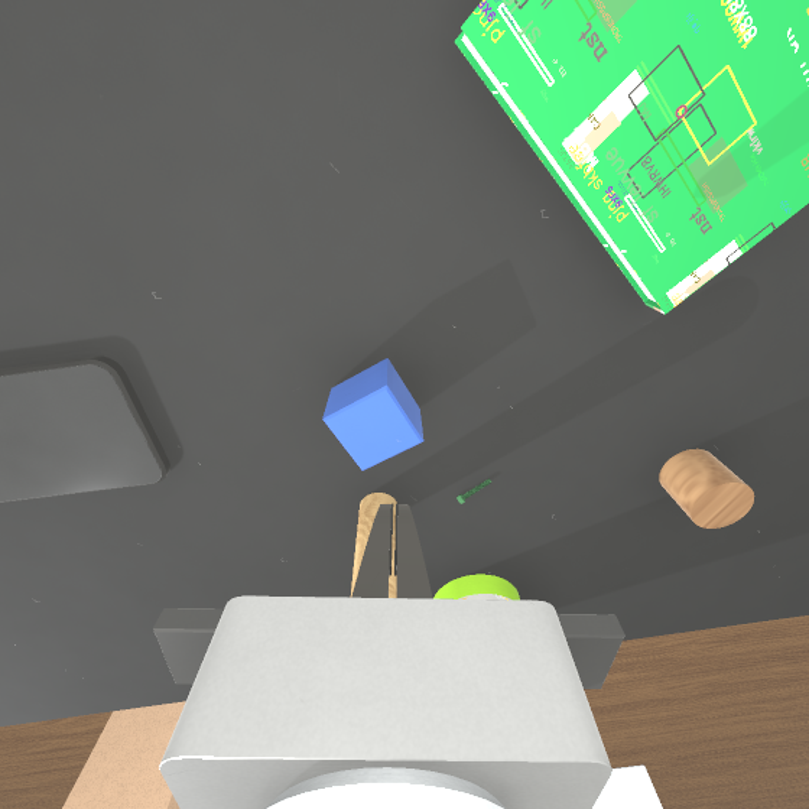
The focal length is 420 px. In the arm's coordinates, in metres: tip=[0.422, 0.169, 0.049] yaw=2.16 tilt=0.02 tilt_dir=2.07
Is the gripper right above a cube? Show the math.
Cube: pixel (374, 415)
Going straight down, the gripper lands at: (394, 436)
Gap right in the image: about -0.008 m
Gap up in the image: about 0.011 m
Image right, in the arm's axes = (cos(yaw), sin(yaw)) = (cos(2.16), sin(2.16)) = (-0.556, 0.831)
Image up, in the arm's axes = (-sin(yaw), cos(yaw)) = (-0.831, -0.556)
Move = gap right * image right + gap up * image up = -0.008 * (-0.556, 0.831) + 0.011 * (-0.831, -0.556) = (-0.005, -0.013) m
New position = tip + move = (0.422, 0.169) + (-0.005, -0.013) = (0.417, 0.156) m
Distance to move = sqrt((-0.005)^2 + (-0.013)^2) = 0.014 m
Lined up (within 0.02 m)? 0.014 < 0.02, so yes
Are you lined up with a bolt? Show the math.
Bolt: pixel (473, 491)
Going straight down, the gripper lands at: (394, 436)
Gap right in the image: about 0.048 m
Gap up in the image: about -0.056 m
Image right, in the arm's axes = (cos(yaw), sin(yaw)) = (cos(2.16), sin(2.16)) = (-0.556, 0.831)
Image up, in the arm's axes = (-sin(yaw), cos(yaw)) = (-0.831, -0.556)
Move = gap right * image right + gap up * image up = 0.048 * (-0.556, 0.831) + (-0.056) * (-0.831, -0.556) = (0.020, 0.071) m
New position = tip + move = (0.422, 0.169) + (0.020, 0.071) = (0.442, 0.240) m
Distance to move = sqrt(0.020^2 + 0.071^2) = 0.074 m
Lined up (within 0.02 m)? 0.074 >= 0.02, so no
